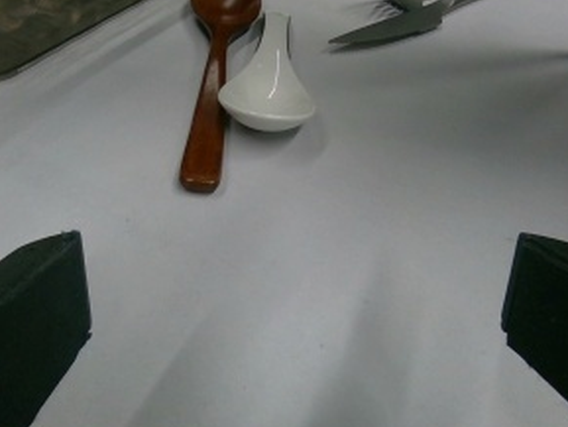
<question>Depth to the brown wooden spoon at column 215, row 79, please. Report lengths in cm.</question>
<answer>About 20.2cm.</answer>
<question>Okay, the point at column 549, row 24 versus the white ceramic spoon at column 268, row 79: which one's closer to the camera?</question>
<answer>Should be the white ceramic spoon at column 268, row 79.</answer>
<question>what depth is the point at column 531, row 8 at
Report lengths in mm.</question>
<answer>About 338mm.</answer>
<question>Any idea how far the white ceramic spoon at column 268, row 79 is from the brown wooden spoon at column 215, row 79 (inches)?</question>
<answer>1.0in</answer>
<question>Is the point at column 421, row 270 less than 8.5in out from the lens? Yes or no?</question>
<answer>yes</answer>
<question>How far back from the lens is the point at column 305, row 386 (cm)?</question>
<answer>Approximately 12.6cm.</answer>
